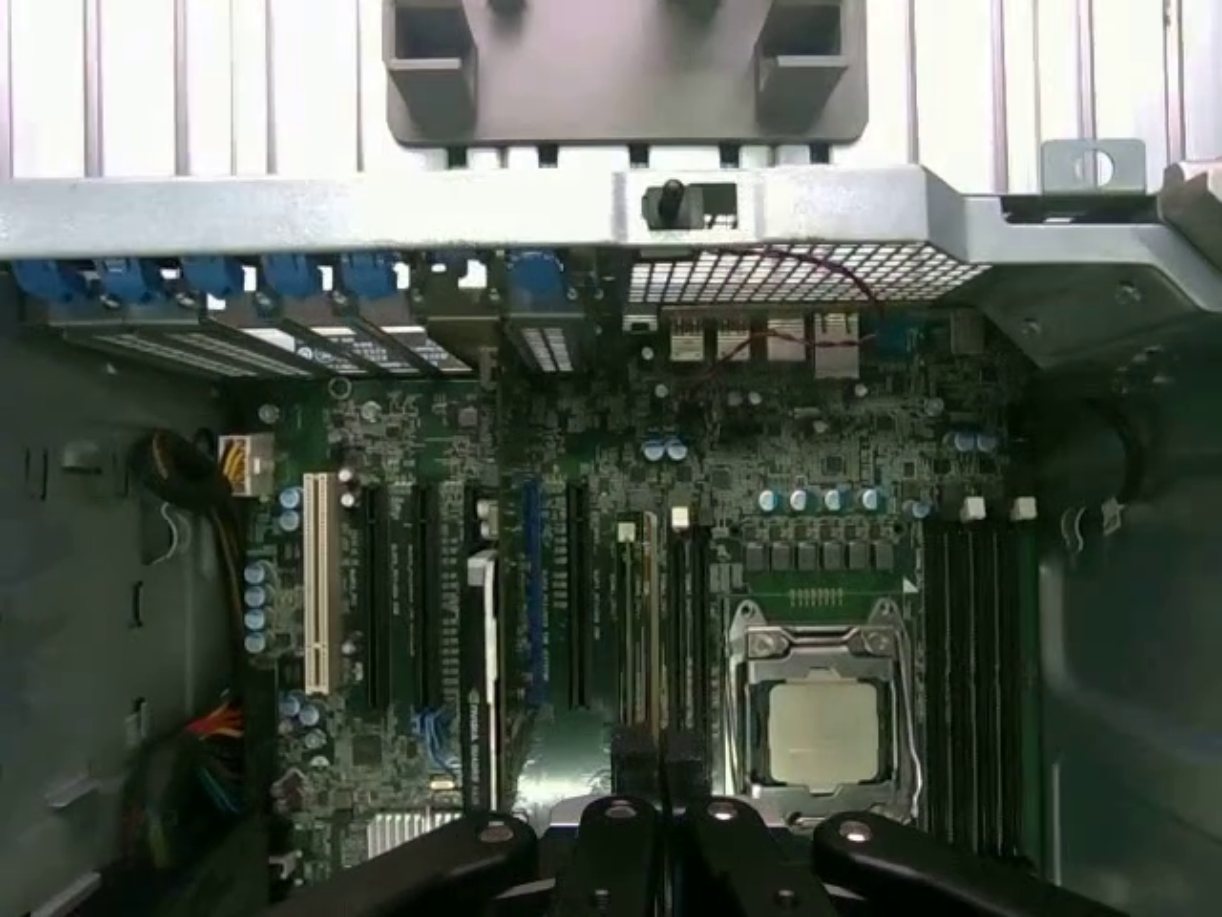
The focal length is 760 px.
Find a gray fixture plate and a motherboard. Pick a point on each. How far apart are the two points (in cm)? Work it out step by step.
Gray fixture plate: pixel (575, 71), depth ≈ 32.4 cm
Motherboard: pixel (722, 545), depth ≈ 30.7 cm
Offset in the image plane ≈ 21.1 cm
Depth offset = 32.4 − 30.7 = 1.7 cm
Total distance = √(offset in the image plane² + depth offset²) = √(21.1² + 1.7²) = 21.2 cm
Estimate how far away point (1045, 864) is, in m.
0.30
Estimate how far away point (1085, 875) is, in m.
0.28
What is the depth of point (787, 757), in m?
0.30
